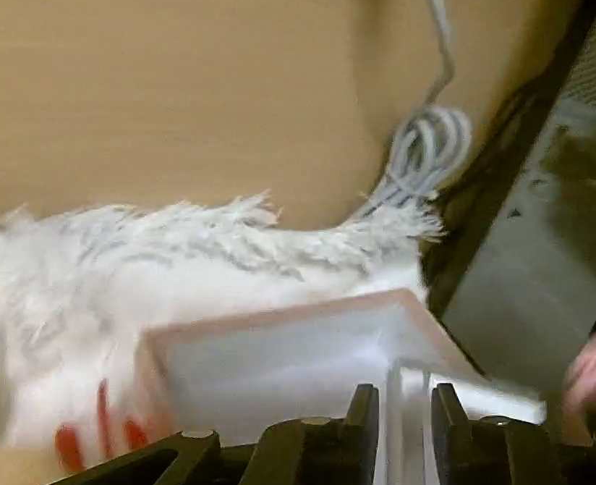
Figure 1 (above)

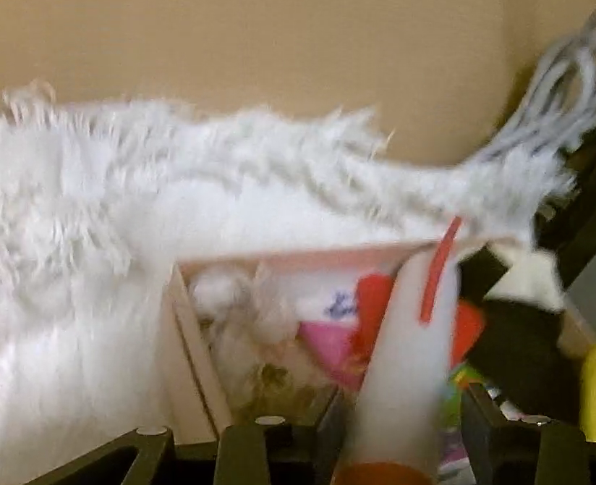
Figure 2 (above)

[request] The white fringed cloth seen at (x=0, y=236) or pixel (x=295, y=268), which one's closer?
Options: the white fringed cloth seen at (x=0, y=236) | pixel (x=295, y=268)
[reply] the white fringed cloth seen at (x=0, y=236)
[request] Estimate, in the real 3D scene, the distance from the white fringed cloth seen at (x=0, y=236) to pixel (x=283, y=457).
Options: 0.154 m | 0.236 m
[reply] 0.154 m
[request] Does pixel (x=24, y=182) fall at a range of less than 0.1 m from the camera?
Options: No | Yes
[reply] No
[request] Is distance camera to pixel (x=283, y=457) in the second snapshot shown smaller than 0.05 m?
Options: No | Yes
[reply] No
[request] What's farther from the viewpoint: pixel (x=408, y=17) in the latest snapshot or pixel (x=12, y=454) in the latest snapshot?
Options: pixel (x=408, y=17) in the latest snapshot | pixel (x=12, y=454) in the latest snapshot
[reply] pixel (x=408, y=17) in the latest snapshot
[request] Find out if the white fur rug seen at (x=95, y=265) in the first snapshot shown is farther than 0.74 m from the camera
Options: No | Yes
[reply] No
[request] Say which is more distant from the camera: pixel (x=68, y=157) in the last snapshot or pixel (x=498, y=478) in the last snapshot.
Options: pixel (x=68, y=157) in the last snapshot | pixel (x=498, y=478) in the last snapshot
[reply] pixel (x=68, y=157) in the last snapshot
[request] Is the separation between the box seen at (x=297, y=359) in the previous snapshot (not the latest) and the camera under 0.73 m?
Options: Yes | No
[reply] Yes
